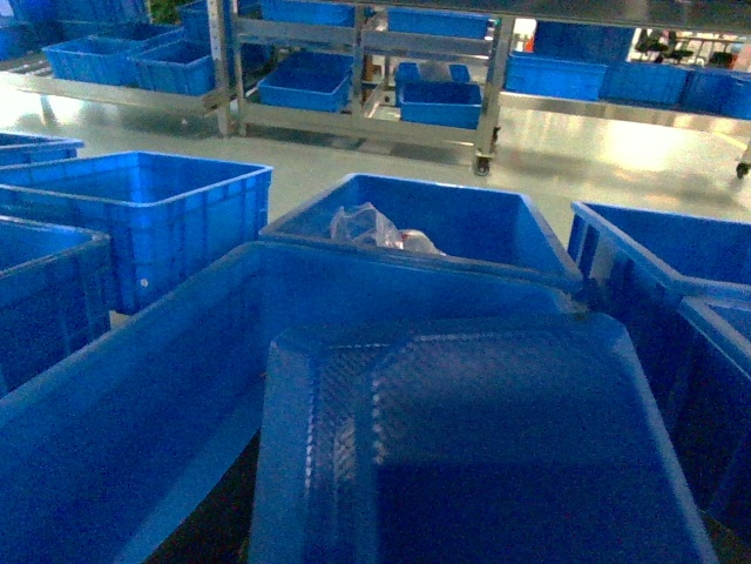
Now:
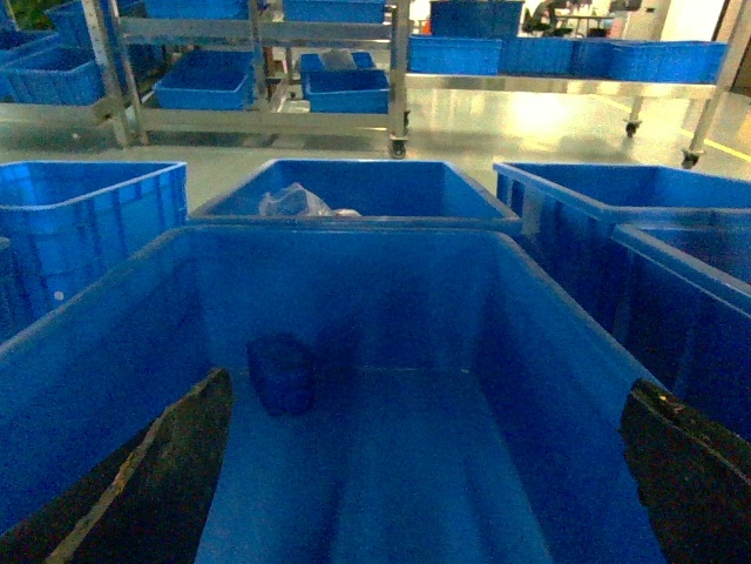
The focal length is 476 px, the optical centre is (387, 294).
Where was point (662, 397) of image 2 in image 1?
on the gripper
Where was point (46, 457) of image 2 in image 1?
[106, 449]
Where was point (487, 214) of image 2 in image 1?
[550, 264]
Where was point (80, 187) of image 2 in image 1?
[178, 180]
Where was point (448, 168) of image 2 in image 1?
[524, 204]
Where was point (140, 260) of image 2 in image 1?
[211, 275]
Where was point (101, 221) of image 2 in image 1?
[189, 219]
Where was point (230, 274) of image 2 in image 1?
[291, 292]
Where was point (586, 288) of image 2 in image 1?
[644, 354]
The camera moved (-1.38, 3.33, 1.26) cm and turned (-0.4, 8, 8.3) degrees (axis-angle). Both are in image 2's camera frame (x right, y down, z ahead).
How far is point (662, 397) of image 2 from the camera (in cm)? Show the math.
Match in image 1: it moves with the camera, so can't triangulate
Depth ≈ 9.2 cm
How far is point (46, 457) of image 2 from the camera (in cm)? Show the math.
Match in image 1: (106, 449)
Lens distortion: small
Corrected for the turn = (106, 449) rotated by (0.4, -8, -8.3) degrees = (38, 508)
Parallax in y = 508 − 457 = 51 px
Pixels from centre = 508 − 294 = 214 px
Depth = (focal length × move down − pixels from centre × move ahead) / parallax = (476 × 3.33 − 214 × 1.26) / 51 = (1585.08 − 269.64) / 51 = 1315.44 / 51 = 25.8 cm
